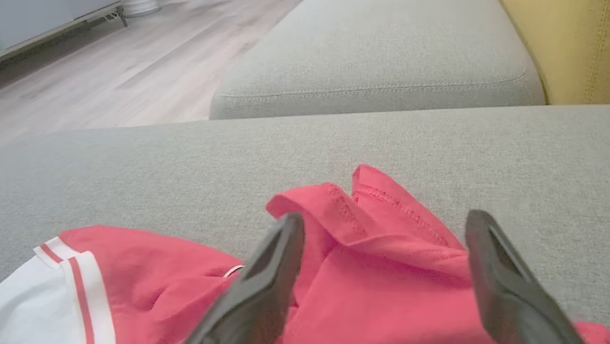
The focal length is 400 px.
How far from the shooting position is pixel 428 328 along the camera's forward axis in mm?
140

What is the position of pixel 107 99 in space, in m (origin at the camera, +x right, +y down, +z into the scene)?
(-0.826, -0.304, 1.880)

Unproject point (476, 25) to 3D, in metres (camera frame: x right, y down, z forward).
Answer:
(0.322, -0.279, 0.724)

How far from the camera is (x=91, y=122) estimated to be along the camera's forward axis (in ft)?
5.513

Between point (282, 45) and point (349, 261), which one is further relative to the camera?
point (282, 45)

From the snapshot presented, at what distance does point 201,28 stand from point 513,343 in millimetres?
2931

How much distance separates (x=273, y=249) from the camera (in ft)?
0.320

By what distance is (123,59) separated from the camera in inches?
93.61

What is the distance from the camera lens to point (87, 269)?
25.6 centimetres

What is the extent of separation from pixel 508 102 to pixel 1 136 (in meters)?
1.874

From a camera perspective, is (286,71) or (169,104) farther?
(169,104)

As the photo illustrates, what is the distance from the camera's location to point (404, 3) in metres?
0.888

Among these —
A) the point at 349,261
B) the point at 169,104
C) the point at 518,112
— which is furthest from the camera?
the point at 169,104

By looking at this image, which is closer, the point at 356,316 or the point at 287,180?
the point at 356,316

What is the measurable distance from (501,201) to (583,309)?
9.8 cm

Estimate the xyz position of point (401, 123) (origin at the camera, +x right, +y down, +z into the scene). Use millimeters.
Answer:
(102, -52, 417)

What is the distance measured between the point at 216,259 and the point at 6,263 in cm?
20.5

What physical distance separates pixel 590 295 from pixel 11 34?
2.851 metres

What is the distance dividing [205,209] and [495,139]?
262 millimetres

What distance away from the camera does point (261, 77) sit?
0.704 m

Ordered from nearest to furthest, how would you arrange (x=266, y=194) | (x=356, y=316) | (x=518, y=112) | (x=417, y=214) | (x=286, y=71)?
(x=356, y=316), (x=417, y=214), (x=266, y=194), (x=518, y=112), (x=286, y=71)

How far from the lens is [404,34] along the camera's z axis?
70.1cm

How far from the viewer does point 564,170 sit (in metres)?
0.287
